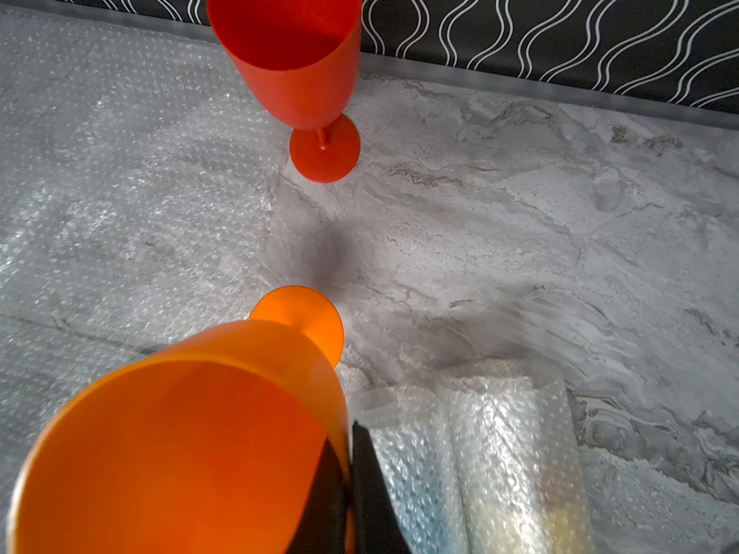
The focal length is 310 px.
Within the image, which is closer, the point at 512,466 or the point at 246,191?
the point at 512,466

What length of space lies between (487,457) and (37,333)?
0.43m

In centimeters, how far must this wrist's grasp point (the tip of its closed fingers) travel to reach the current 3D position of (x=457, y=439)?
15.9

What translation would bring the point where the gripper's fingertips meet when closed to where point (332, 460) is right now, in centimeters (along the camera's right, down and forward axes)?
(-0.6, -0.6, -1.8)

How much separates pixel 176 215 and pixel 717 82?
0.56 meters

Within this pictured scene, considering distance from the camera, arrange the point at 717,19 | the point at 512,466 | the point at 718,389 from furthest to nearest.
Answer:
the point at 718,389
the point at 717,19
the point at 512,466

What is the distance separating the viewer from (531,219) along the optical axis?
1.071 ft

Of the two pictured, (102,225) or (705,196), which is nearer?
(102,225)

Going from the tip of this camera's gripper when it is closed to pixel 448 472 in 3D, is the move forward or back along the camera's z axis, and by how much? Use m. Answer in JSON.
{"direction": "forward", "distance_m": 0.131}

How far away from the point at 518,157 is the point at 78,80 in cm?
47.9

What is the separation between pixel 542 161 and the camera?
0.33m

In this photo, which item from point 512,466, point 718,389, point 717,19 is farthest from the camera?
point 718,389

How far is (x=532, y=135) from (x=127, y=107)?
0.43 meters

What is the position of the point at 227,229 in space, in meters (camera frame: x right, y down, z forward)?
(-0.147, -0.046, 0.314)

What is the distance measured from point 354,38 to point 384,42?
0.20m

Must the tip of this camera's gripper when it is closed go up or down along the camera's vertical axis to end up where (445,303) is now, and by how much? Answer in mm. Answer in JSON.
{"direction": "up", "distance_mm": 25}

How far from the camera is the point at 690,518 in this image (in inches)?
11.98

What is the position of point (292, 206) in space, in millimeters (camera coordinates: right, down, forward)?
(-81, -68, 318)

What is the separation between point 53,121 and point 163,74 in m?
0.12

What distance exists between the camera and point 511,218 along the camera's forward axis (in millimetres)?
326

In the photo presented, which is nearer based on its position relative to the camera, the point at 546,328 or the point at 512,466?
the point at 512,466

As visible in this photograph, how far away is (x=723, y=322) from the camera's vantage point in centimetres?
32.4

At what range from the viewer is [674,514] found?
0.30 metres

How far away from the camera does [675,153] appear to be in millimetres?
340

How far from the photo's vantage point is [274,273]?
312 mm

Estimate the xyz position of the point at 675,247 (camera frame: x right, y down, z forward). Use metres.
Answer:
(0.313, -0.029, 0.330)

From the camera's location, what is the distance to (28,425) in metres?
0.29
